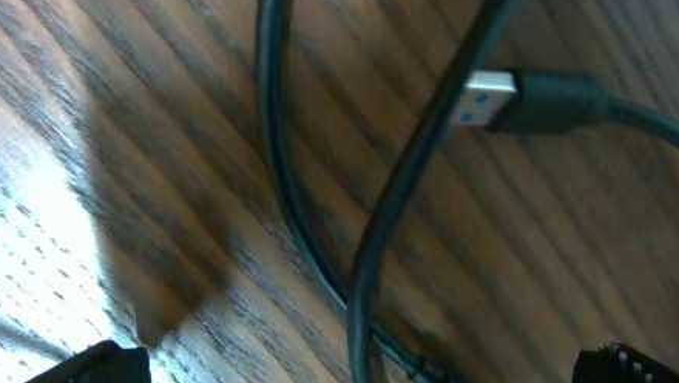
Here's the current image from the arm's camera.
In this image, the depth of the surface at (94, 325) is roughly 10 centimeters.
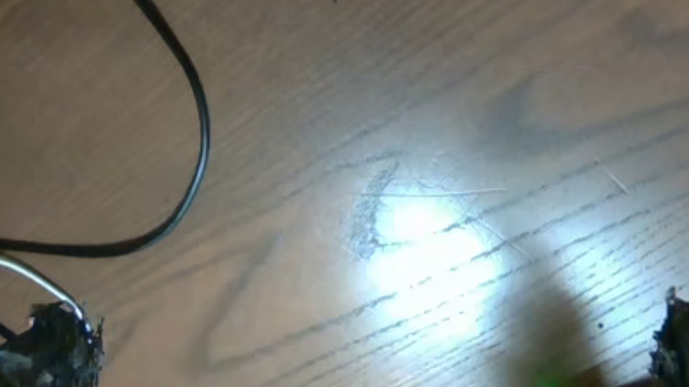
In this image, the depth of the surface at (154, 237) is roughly 33 centimeters.
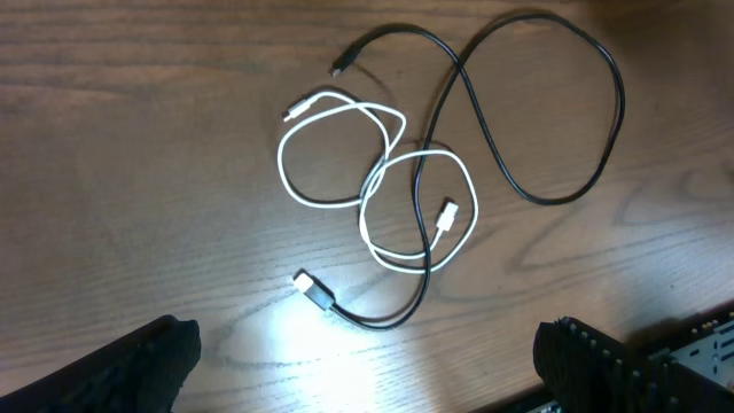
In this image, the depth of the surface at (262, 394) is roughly 33 centimeters.
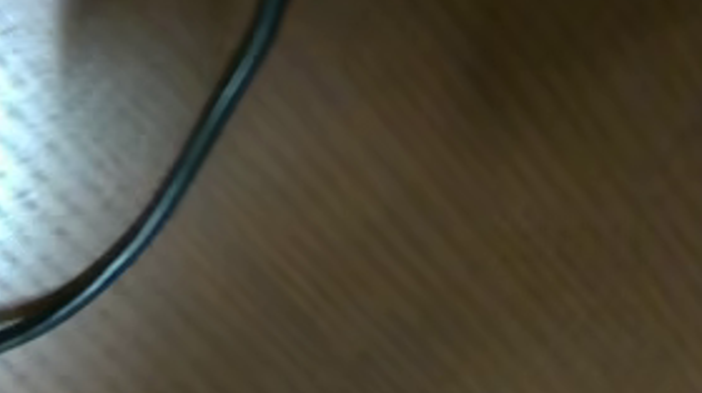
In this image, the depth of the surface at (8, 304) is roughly 16 centimeters.
